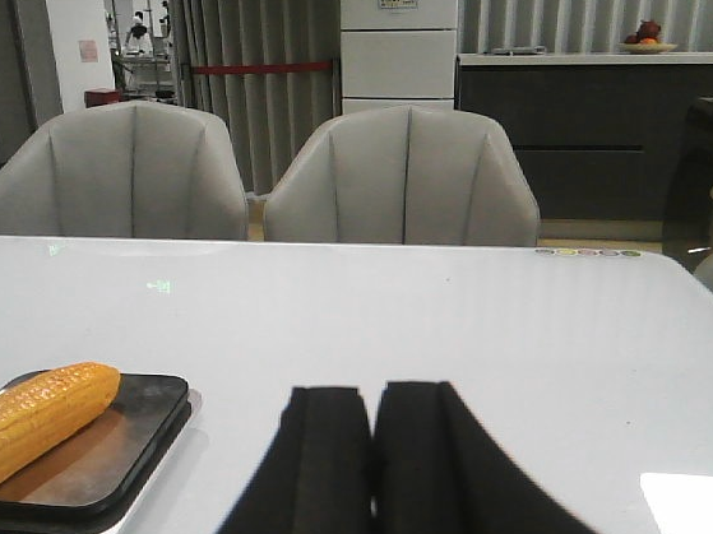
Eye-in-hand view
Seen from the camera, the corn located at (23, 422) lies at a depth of 14 inches.
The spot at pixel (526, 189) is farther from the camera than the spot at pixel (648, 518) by 26 inches.
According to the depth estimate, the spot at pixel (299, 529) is 3 inches from the camera.
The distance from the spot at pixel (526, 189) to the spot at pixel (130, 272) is 25 inches.
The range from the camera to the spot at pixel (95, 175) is 47 inches.
